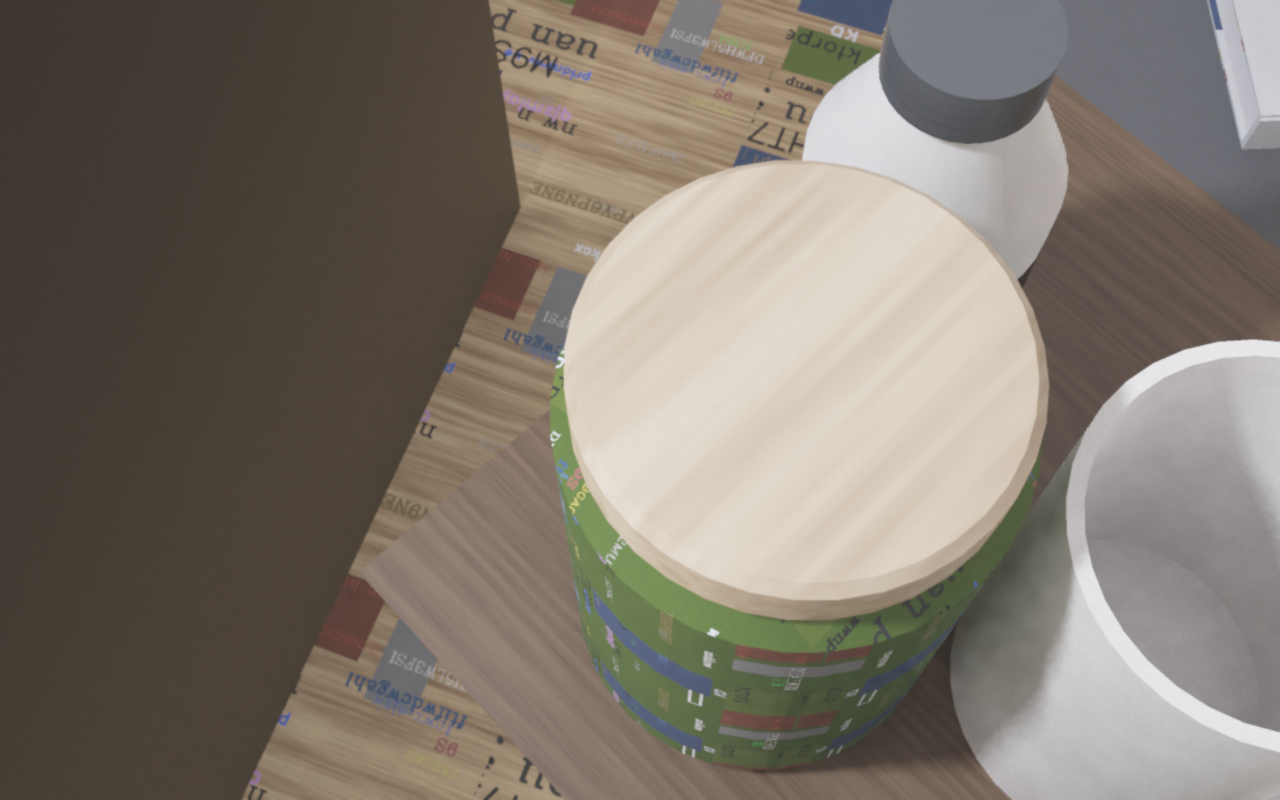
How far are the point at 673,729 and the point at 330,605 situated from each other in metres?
0.918

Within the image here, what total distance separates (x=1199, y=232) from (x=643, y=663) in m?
0.206

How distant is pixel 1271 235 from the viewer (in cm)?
39.0

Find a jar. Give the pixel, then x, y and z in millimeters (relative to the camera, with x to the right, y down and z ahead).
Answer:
(790, 453), at (23, 8, 226)

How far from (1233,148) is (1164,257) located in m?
0.041

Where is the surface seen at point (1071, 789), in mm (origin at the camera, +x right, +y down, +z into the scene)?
(87, 78, 301)

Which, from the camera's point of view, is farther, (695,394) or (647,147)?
(647,147)

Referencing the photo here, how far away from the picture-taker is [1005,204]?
27.2 centimetres

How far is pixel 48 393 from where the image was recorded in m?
0.682

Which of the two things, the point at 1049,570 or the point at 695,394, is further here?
the point at 1049,570

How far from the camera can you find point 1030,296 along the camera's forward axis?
38.4cm

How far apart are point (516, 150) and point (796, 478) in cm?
117.7

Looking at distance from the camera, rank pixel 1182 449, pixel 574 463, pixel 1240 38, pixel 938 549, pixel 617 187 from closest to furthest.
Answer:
1. pixel 938 549
2. pixel 574 463
3. pixel 1182 449
4. pixel 1240 38
5. pixel 617 187

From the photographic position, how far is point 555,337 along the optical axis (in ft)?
4.239

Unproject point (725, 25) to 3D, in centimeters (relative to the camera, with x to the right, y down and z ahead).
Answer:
(8.1, -35.6, 142.3)

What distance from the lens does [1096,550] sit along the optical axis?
35.2cm

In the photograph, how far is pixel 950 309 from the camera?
23.6cm

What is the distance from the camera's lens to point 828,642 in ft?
0.766
